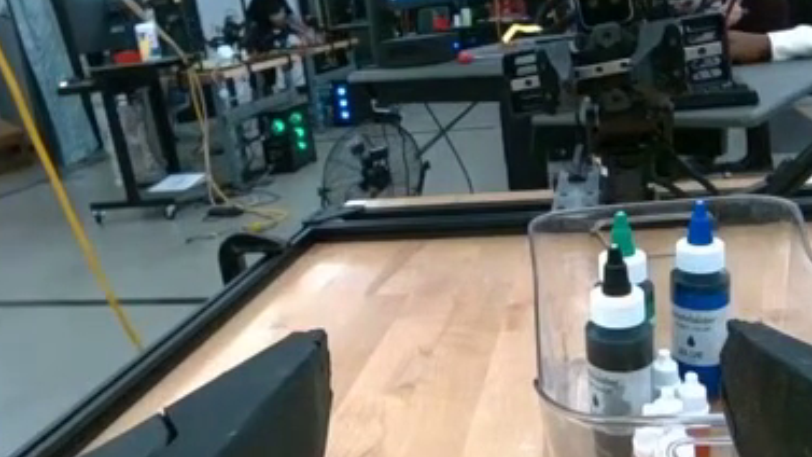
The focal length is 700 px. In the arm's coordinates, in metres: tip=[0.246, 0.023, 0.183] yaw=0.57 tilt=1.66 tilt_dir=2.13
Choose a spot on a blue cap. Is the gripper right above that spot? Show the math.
Blue cap: at (701, 225)
Where the gripper would land: below the picture
Gap right in the picture ≈ 0.117 m
Gap up in the picture ≈ 0.270 m
Picture right, in the arm's axes = (cos(yaw), sin(yaw)) = (cos(0.57), sin(0.57)) = (0.842, 0.540)
Picture up, in the arm's axes = (-sin(yaw), cos(yaw)) = (-0.540, 0.842)
Move = gap right * picture right + gap up * picture up = 0.117 * (0.842, 0.540) + 0.270 * (-0.540, 0.842) = (-0.047, 0.291) m
Goal = tip + move = (0.246, 0.023) + (-0.047, 0.291) = (0.199, 0.314) m
Length of the move = sqrt((-0.047)^2 + 0.291^2) = 0.295 m
Lined up (within 0.02 m)? 0.295 >= 0.02, so no
